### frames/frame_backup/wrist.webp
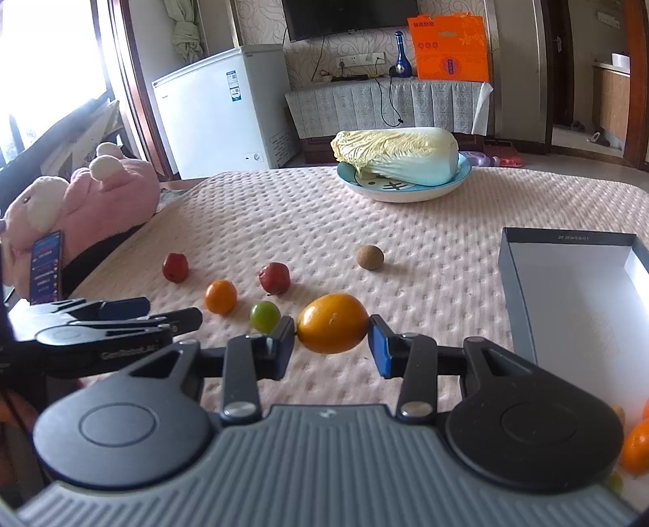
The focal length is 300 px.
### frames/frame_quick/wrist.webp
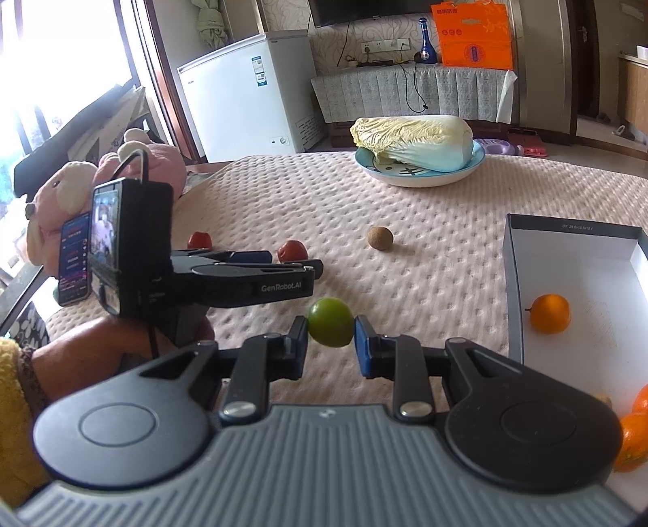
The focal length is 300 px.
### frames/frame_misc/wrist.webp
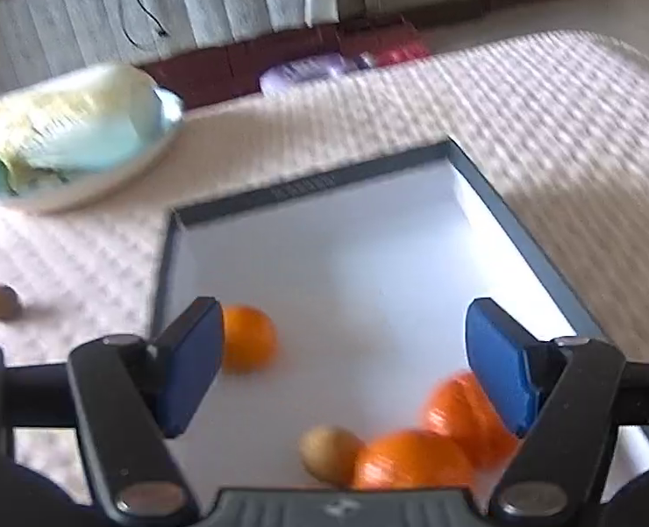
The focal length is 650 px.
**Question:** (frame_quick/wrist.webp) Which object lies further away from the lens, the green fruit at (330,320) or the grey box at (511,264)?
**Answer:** Ranking the green fruit at (330,320) and the grey box at (511,264) by depth, the farther comes out as the grey box.

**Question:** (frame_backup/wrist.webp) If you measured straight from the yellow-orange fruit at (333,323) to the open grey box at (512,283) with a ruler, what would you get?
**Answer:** The segment joining the yellow-orange fruit at (333,323) and the open grey box at (512,283) has a length of 15.9 cm.

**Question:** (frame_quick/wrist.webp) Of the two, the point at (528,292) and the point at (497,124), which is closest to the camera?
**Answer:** Measured from the camera, the closer of the point at (528,292) and the point at (497,124) is the point at (528,292).

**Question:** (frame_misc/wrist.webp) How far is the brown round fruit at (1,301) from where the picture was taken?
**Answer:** The distance between the lens and the brown round fruit at (1,301) is 37.5 cm.

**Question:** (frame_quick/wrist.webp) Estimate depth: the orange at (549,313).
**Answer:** The z-distance from the camera to the orange at (549,313) is 16.9 cm.

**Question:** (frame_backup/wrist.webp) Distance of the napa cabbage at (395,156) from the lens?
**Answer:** The distance between the camera and the napa cabbage at (395,156) comes out to 39.4 cm.

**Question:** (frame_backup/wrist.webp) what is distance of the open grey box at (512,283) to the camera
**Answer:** From where the picture was taken, the open grey box at (512,283) is about 20.2 cm away.

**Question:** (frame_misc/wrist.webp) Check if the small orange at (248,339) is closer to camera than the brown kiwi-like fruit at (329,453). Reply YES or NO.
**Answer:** NO

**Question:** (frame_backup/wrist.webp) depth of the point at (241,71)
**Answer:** The point at (241,71) sits 146.0 cm from the camera.

